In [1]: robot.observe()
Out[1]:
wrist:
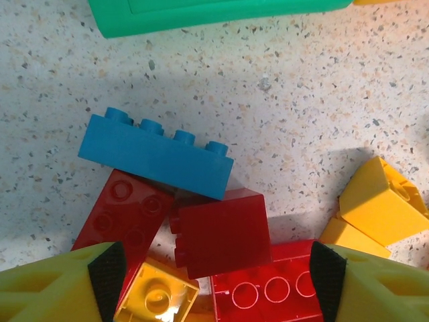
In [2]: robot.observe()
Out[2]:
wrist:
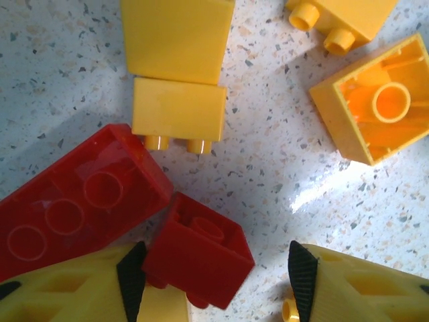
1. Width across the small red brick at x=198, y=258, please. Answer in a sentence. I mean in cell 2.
I'd put it at 3.3 centimeters.
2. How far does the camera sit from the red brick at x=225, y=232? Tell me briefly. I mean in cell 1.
Depth: 11.4 centimeters.
